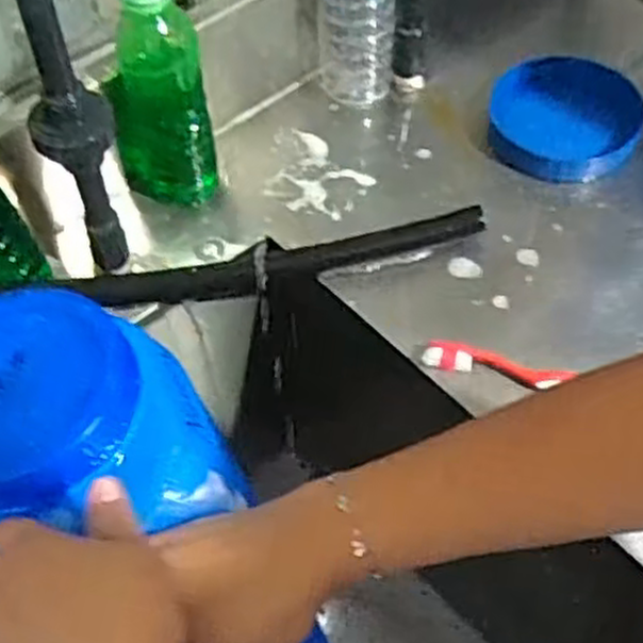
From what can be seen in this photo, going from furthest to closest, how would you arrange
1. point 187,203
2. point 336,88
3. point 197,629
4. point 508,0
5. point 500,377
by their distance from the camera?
1. point 508,0
2. point 336,88
3. point 187,203
4. point 500,377
5. point 197,629

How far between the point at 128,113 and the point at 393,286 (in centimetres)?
23.6

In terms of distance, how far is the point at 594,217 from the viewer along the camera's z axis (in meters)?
0.668

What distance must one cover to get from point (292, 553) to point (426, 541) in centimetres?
6.2

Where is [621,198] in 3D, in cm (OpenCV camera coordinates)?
(23.2, -9.3, 67.9)

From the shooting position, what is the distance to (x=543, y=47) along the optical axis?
2.946ft

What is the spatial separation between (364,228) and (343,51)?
0.162 m

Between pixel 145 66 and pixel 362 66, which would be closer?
pixel 145 66

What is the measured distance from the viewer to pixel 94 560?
1.023 ft

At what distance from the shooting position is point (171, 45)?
1.979ft

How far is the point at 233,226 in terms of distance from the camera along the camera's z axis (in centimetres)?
67.3

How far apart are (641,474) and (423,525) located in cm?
9.9

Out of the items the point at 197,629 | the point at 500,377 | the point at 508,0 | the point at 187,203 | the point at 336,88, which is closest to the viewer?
the point at 197,629

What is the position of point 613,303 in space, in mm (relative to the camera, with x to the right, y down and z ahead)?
(213, -11, 627)

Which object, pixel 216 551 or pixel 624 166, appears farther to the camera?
pixel 624 166

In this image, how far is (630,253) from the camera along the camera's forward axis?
650mm

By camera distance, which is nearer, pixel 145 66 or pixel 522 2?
pixel 145 66

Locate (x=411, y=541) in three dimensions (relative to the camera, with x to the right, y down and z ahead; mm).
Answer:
(41, 99, 371)

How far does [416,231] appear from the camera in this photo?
647 mm

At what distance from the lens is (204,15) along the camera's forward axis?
2.174 feet

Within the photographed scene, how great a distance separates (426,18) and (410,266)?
31.3 centimetres

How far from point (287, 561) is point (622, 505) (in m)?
0.154

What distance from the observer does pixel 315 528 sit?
14.50 inches
